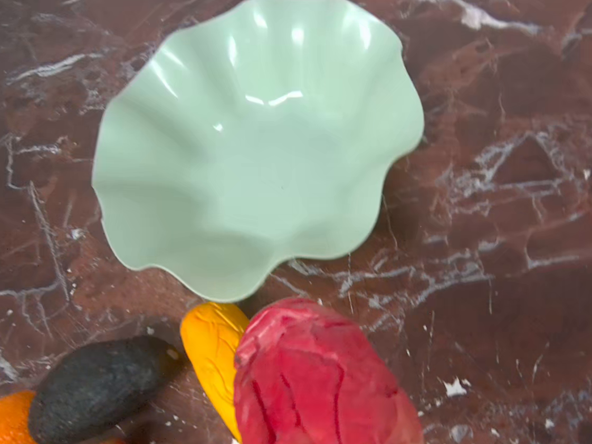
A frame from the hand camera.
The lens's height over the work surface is 9.4 inches.
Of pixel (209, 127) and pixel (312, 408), pixel (209, 127) is lower.
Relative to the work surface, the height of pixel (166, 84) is 2.0 inches.
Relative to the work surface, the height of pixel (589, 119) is 0.0 inches.
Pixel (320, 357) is 6.1 inches above the work surface.
